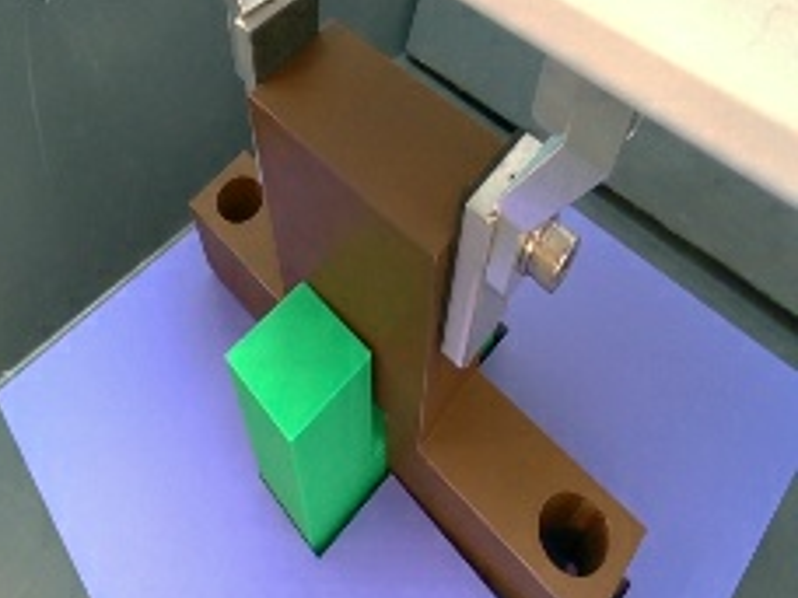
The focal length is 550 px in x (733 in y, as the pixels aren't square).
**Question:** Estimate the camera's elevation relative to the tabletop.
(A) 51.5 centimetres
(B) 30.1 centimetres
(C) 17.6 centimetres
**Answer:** C

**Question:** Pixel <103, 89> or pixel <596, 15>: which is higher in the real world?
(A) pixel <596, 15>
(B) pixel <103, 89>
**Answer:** A

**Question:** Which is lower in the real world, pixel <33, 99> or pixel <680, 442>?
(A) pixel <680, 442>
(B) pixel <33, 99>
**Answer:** A

